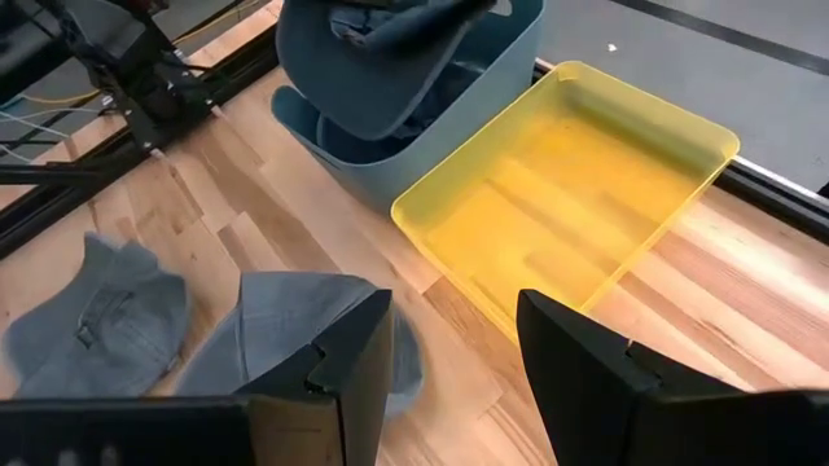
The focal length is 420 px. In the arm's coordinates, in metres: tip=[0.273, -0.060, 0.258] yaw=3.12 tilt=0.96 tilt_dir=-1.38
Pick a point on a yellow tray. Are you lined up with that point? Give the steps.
Yellow tray: at (569, 194)
Spot straight below the gripper: (535, 437)
Offset right in the picture ≈ 0.064 m
Offset up in the picture ≈ 0.223 m
Picture right, in the arm's axes = (cos(yaw), sin(yaw)) = (cos(3.12), sin(3.12)) = (-1.000, 0.022)
Picture up, in the arm's axes = (-sin(yaw), cos(yaw)) = (-0.022, -1.000)
Move = offset right × picture right + offset up × picture up = 0.064 × (-1.000, 0.022) + 0.223 × (-0.022, -1.000) = (-0.069, -0.222) m
Target = tip + move = (0.273, -0.060) + (-0.069, -0.222) = (0.204, -0.282) m
Length of the move = √((-0.069)² + (-0.222)²) = 0.232 m
Lined up (within 0.02 m)? 0.232 ≥ 0.02, so no
